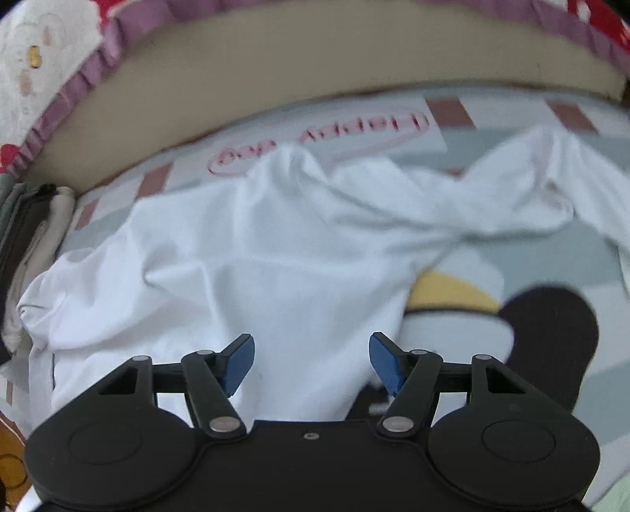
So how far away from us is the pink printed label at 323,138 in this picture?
12.3 inches
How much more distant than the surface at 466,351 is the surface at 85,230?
9.3 inches
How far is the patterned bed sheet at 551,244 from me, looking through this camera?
7.3 inches
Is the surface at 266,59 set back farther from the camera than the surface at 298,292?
Yes
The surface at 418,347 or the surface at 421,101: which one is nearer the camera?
The surface at 418,347
